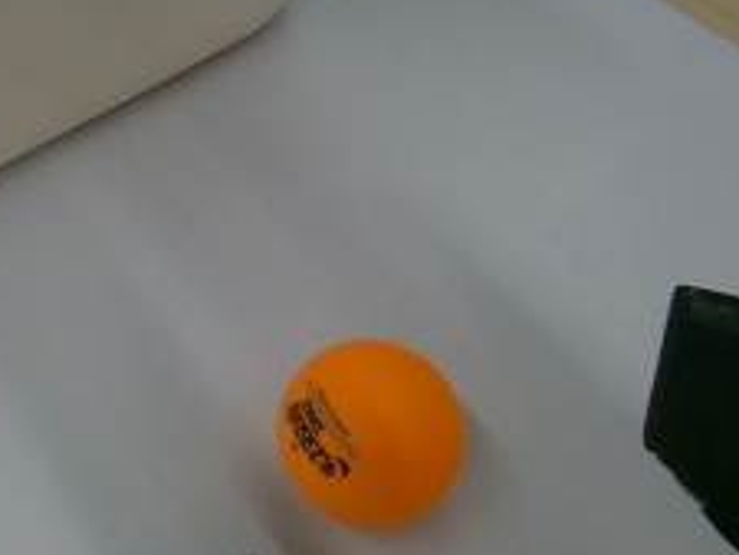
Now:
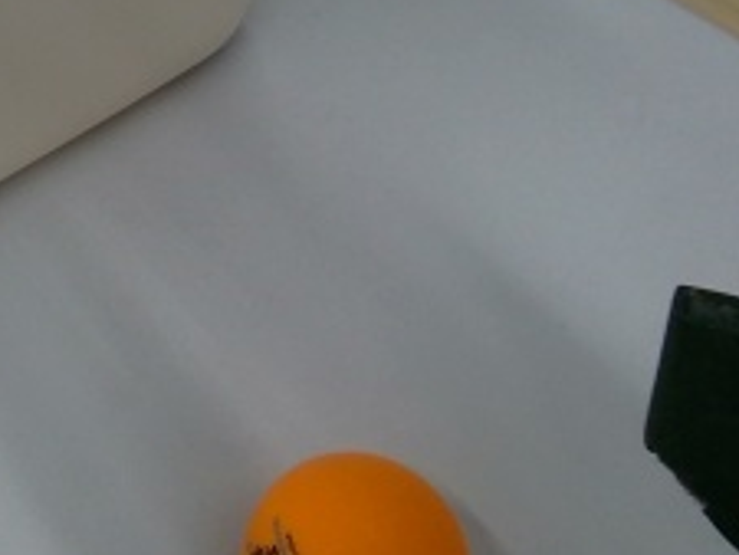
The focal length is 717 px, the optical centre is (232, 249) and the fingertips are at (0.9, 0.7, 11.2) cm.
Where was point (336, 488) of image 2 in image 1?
[358, 358]
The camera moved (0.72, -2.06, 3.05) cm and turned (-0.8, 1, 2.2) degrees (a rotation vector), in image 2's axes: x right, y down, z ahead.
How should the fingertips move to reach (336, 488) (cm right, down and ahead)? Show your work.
Same point in image 1: (358, 358)
Lens distortion: small
Without the rotation = (358, 358) rotated by (0.8, -1, -2.2) degrees = (349, 343)
Parallax in y = 343 - 488 = -145 px
Pixels from centre = 343 - 249 = 94 px
Depth = (focal length * move down - pixels from centre * move ahead) / parallax = (717 * (-2.06) - 94 * 3.05) / (-145) = (-1477.02 - 286.7) / (-145) = -1763.72 / (-145) = 12.2 cm
Right of the camera = (x - centre x) * depth / focal length = (336 - 232) * 12.2 / 717 = 1.8 cm
Down from the camera = (y - centre y) * depth / focal length = (488 - 249) * 12.2 / 717 = 4.1 cm
Offset = (right, down, depth) - fingertips = (1.8, 4.1, 12.2) - (0.9, 0.7, 11.2) = (0.9, 3.4, 1.0) cm
Between the fingers? no
